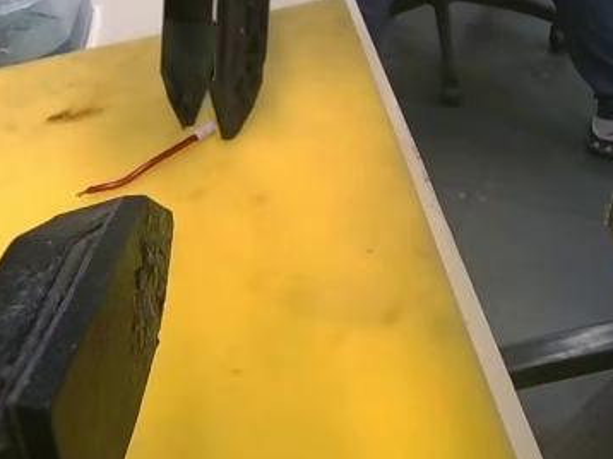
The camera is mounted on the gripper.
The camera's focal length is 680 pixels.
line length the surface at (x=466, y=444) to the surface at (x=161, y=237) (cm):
12.7
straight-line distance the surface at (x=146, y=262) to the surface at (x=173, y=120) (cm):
24.9
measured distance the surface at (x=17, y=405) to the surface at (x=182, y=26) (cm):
25.9
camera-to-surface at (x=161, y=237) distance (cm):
9.4
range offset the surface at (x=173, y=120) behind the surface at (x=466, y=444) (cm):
13.6
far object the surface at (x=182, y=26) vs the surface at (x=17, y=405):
surface at (x=182, y=26)
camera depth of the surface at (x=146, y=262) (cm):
8.6
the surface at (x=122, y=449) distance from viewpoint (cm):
7.8
